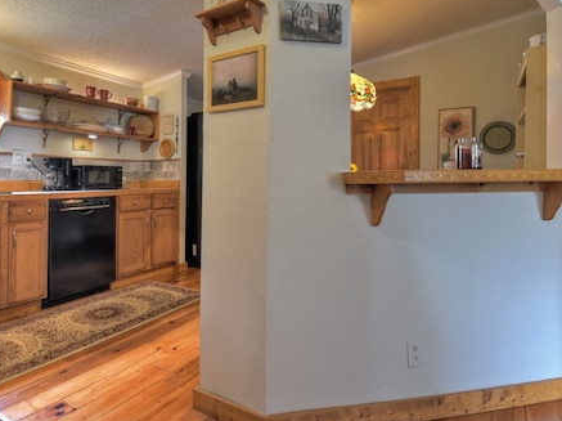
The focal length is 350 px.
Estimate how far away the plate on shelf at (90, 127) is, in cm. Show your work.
Edge pixels: (73, 125), (106, 130)
Real size: about 34.9 cm
Size in pixels = sqrt((106 - 73)^2 + (130 - 125)^2) = 33 px
Depth = focal length * real size / size in pixels = 350 * 34.9 / 33 = 370.2 cm
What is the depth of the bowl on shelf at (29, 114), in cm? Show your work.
Edge pixels: (13, 111), (41, 116)
Real size: about 25.3 cm
Size in pixels = sqrt((41 - 13)^2 + (116 - 111)^2) = 28 px
Depth = focal length * real size / size in pixels = 350 * 25.3 / 28 = 316.2 cm
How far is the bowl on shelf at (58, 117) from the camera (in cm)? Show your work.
Edge pixels: (43, 114), (69, 117)
Real size: about 26.1 cm
Size in pixels = sqrt((69 - 43)^2 + (117 - 114)^2) = 26 px
Depth = focal length * real size / size in pixels = 350 * 26.1 / 26 = 351.3 cm
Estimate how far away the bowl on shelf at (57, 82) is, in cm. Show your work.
Edge pixels: (42, 80), (68, 83)
Real size: about 23.3 cm
Size in pixels = sqrt((68 - 42)^2 + (83 - 80)^2) = 26 px
Depth = focal length * real size / size in pixels = 350 * 23.3 / 26 = 313.7 cm
